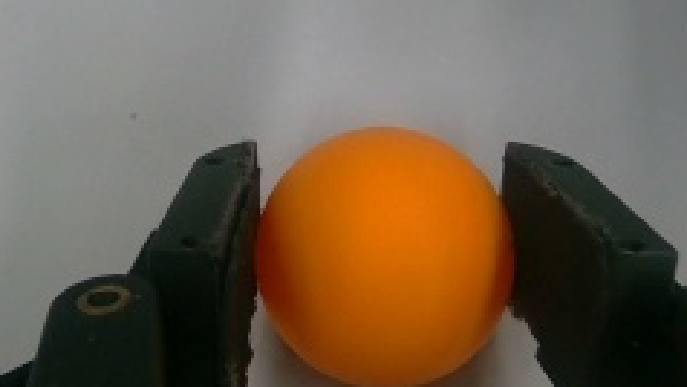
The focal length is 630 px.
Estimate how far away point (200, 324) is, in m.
0.070
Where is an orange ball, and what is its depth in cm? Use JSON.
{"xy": [382, 261], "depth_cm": 7.2}
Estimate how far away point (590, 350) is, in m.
0.069
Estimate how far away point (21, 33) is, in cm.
14.3
